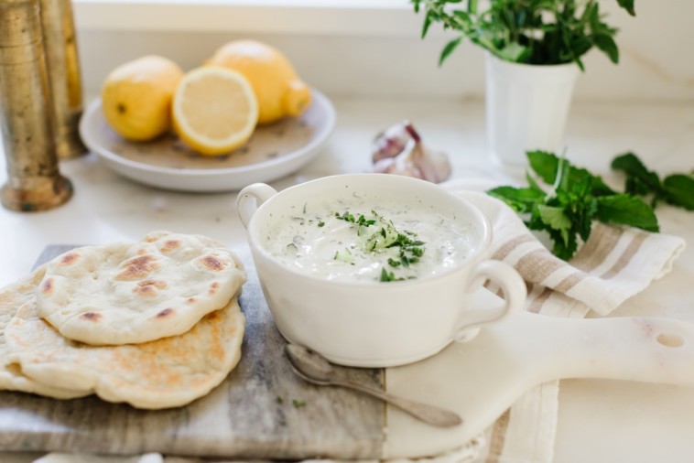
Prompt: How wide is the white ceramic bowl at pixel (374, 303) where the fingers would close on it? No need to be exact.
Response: 0.11 m

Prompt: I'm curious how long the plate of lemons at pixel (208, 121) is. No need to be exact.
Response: 0.20 m

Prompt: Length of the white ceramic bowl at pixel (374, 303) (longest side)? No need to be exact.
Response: 0.15 m

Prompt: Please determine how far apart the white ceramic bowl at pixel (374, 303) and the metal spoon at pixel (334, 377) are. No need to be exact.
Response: 0.05 m

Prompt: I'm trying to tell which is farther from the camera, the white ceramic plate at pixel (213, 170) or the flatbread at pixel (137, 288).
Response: the white ceramic plate

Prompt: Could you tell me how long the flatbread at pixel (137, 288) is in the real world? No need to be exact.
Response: 0.12 m

